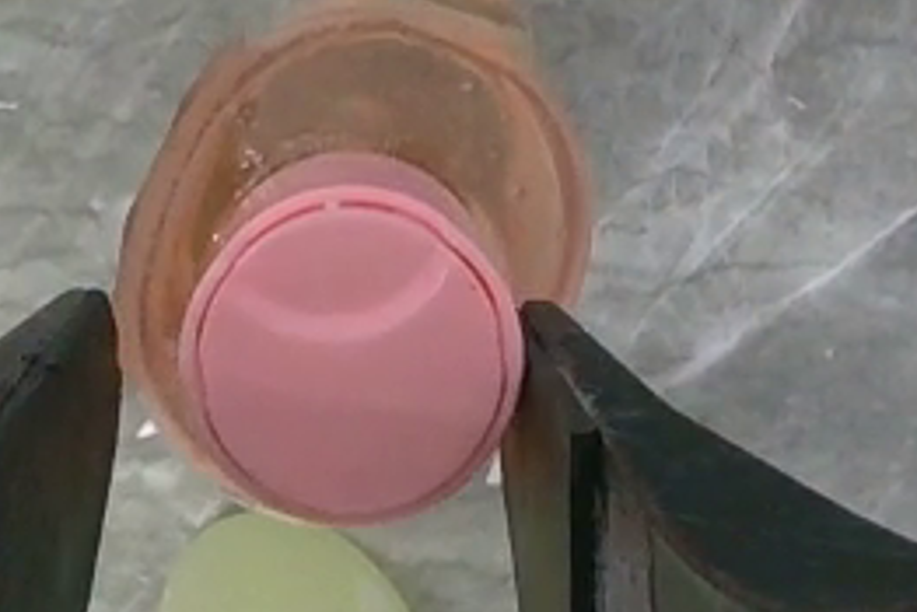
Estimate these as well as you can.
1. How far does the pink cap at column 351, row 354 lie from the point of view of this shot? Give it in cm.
12.7
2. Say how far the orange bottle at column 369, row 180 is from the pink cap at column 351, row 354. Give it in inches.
0.7
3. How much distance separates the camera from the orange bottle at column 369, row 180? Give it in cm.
13.1
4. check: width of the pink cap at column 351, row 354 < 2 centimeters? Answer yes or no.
No
